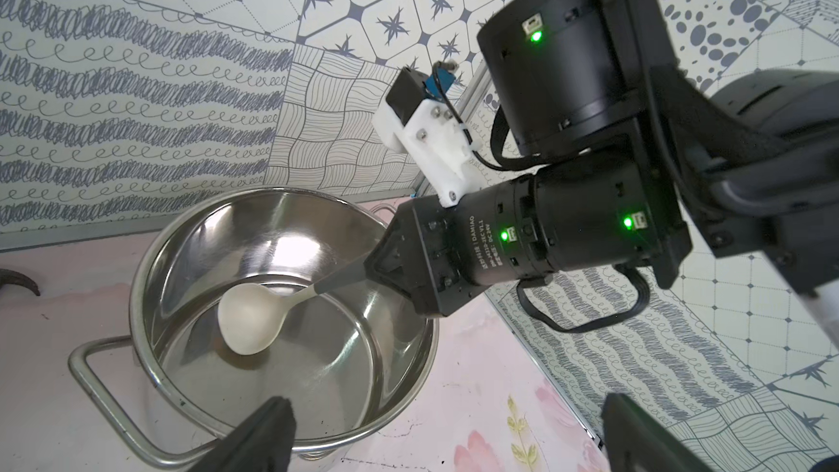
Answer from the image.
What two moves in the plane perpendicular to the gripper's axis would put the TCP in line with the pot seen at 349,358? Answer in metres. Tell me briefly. Shift 0.138 m left and 0.269 m down.
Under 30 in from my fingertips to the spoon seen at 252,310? yes
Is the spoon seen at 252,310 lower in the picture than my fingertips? No.
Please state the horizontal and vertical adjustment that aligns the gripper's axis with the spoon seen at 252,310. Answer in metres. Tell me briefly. Shift 0.223 m left and 0.157 m down.
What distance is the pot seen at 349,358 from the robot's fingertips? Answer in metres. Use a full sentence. The pot seen at 349,358 is located 0.403 m from the end effector's fingertips.
